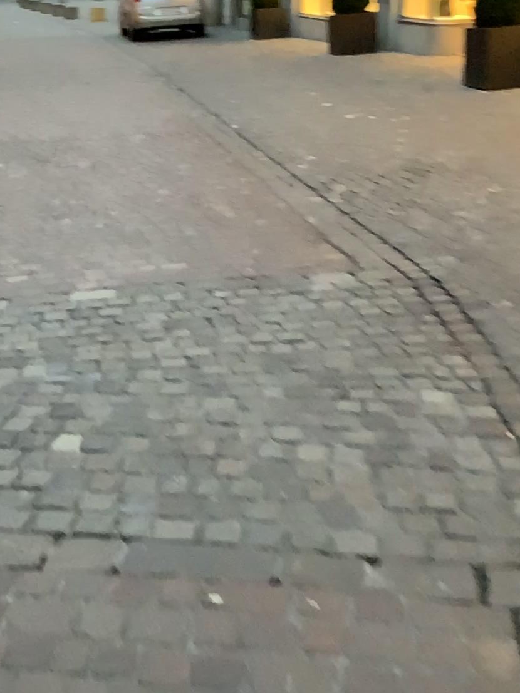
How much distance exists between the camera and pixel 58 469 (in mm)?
2685

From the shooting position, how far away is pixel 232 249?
15.1 ft

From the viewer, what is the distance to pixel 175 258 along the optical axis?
451cm

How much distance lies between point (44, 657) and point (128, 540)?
462 mm

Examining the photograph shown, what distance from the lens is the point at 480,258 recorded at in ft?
14.6

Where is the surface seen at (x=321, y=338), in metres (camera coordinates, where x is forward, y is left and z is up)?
(3.59, -0.22, 0.03)

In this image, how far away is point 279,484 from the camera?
8.55 ft

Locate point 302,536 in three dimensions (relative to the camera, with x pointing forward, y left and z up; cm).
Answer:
(237, -10, -45)

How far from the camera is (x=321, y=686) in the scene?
6.11 feet

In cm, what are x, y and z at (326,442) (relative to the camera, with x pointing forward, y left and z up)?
(283, -18, -27)

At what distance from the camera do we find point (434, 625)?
6.73 feet

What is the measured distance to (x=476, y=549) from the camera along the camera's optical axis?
233cm

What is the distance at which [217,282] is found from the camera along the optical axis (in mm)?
4225
